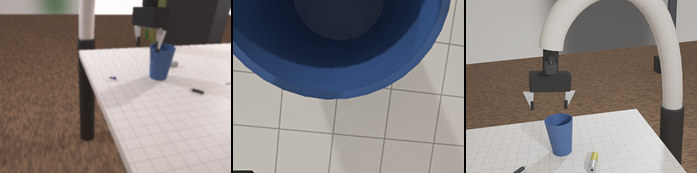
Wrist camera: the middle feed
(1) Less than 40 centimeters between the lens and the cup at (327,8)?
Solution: yes
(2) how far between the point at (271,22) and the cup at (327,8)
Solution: 61 millimeters
